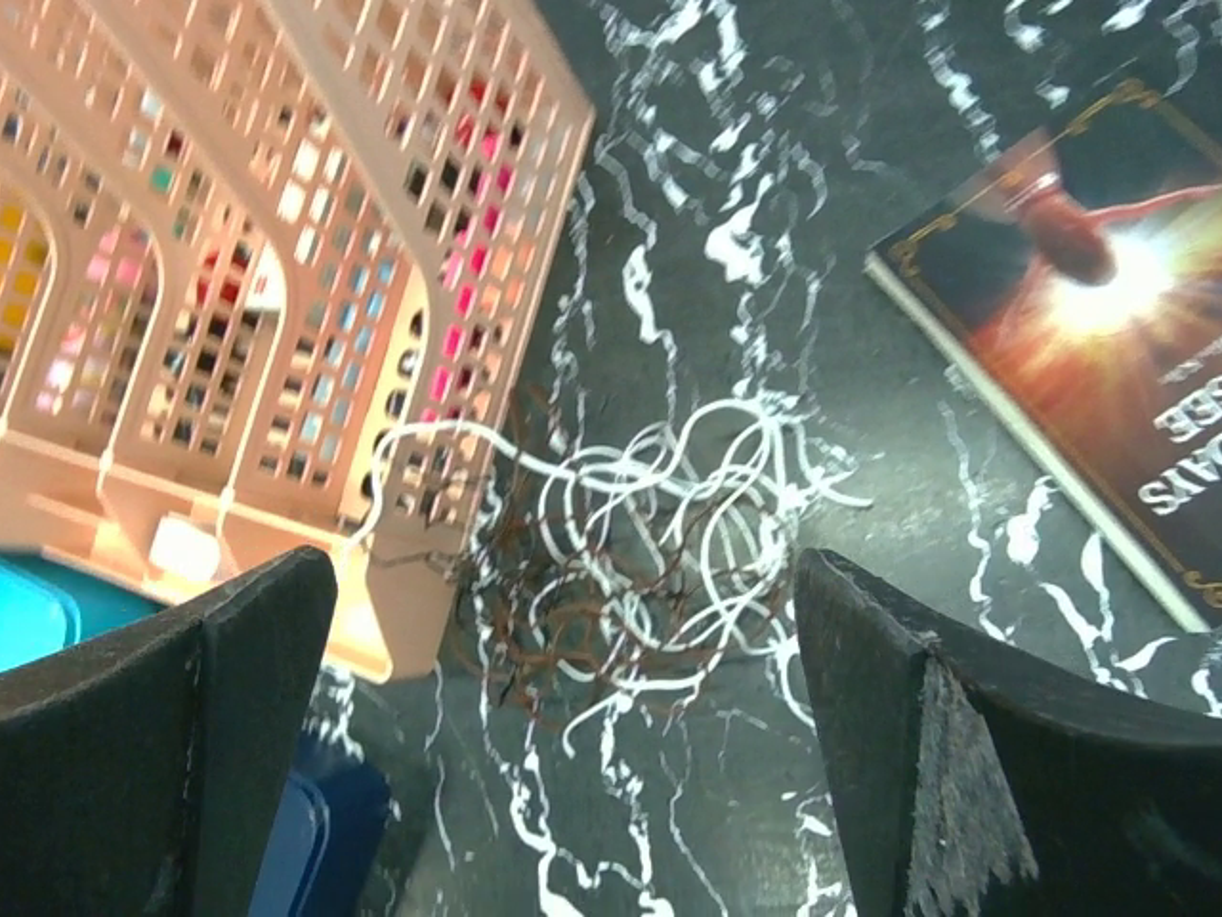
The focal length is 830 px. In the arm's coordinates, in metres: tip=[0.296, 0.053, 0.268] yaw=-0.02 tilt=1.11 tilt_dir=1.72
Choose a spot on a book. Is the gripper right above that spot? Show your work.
Book: at (1169, 333)
Spot straight below the gripper: (761, 608)
Offset right in the image: about 0.178 m
Offset up in the image: about 0.109 m
Image right, in the arm's axes = (cos(yaw), sin(yaw)) = (cos(-0.02), sin(-0.02)) = (1.000, -0.020)
Image up, in the arm's axes = (-sin(yaw), cos(yaw)) = (0.020, 1.000)
Move = offset right * image right + offset up * image up = 0.178 * (1.000, -0.020) + 0.109 * (0.020, 1.000) = (0.180, 0.105) m
New position = tip + move = (0.296, 0.053) + (0.180, 0.105) = (0.476, 0.158) m
Length of the move = sqrt(0.180^2 + 0.105^2) = 0.208 m
Lined up (within 0.02 m)? 0.208 >= 0.02, so no
